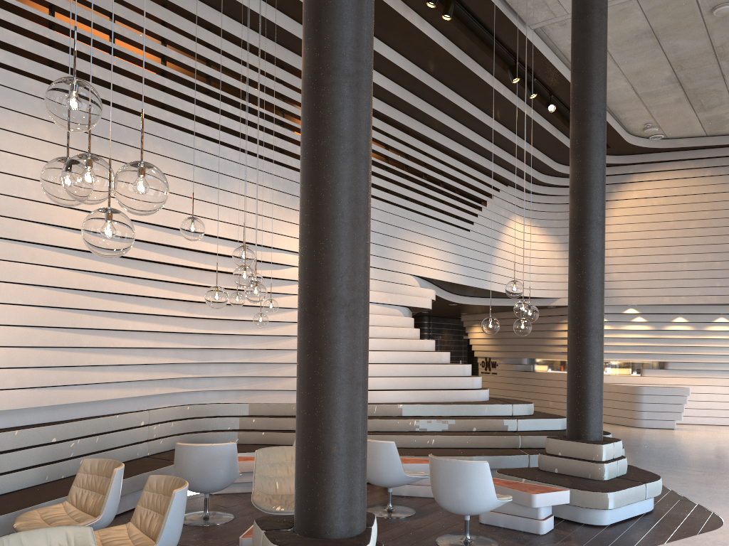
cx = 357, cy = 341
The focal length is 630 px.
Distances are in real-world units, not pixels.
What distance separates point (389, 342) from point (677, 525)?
4.37 meters

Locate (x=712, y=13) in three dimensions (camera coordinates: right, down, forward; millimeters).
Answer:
(4694, -4320, 8281)

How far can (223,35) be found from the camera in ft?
23.6

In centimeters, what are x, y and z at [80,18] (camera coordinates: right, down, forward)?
(-258, -301, 585)

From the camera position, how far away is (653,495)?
6.35m

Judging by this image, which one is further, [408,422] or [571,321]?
[408,422]

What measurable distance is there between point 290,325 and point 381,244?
2.29m

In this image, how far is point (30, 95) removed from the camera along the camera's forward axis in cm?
536

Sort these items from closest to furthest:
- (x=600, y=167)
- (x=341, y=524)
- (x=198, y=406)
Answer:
1. (x=341, y=524)
2. (x=600, y=167)
3. (x=198, y=406)

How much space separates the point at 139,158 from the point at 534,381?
12779 mm

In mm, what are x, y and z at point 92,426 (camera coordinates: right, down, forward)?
(-2647, 861, 6269)

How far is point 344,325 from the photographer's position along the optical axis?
3125mm

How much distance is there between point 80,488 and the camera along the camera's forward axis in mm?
4847

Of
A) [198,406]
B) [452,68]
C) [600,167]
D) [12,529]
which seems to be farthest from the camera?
[452,68]

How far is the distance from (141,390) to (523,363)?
12.6 metres

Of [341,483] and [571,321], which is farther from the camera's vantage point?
[571,321]

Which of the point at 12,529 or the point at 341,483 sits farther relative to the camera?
the point at 12,529

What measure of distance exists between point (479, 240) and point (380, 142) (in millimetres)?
3498

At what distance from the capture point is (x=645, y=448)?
10.7 metres

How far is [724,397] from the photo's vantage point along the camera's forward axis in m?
14.4

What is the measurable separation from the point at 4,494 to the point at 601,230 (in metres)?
6.26

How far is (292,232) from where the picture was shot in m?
8.03

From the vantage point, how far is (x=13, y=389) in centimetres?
536
